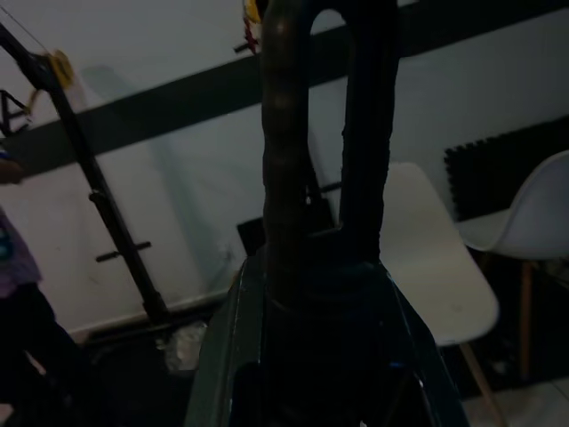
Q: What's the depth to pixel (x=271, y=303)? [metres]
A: Approximately 0.071 m.
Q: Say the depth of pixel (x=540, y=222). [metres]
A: Approximately 0.986 m.
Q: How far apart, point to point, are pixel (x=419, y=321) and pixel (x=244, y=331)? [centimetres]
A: Approximately 3.7 cm.
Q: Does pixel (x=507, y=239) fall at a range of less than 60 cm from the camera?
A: No.
